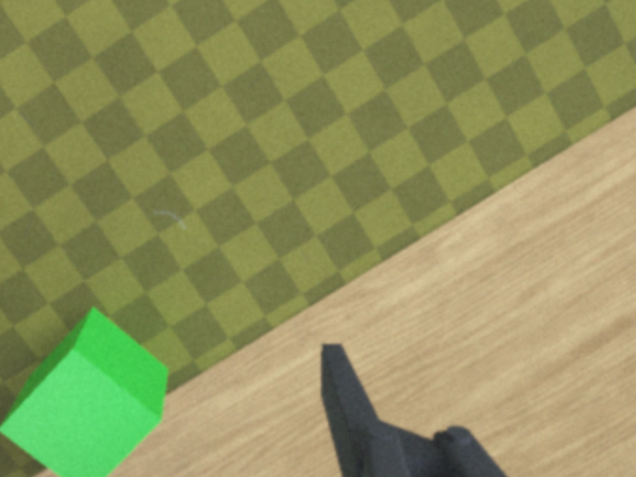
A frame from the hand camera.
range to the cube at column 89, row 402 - 0.159 m
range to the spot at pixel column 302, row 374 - 1.146 m
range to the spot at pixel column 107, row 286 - 0.182 m
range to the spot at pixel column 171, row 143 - 0.175 m
